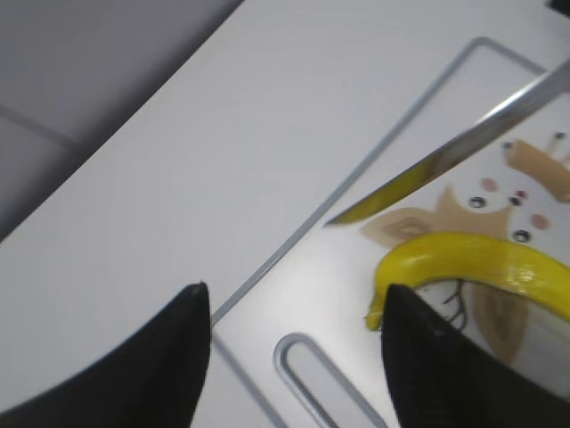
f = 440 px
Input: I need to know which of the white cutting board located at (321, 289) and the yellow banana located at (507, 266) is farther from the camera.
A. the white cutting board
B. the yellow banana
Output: A
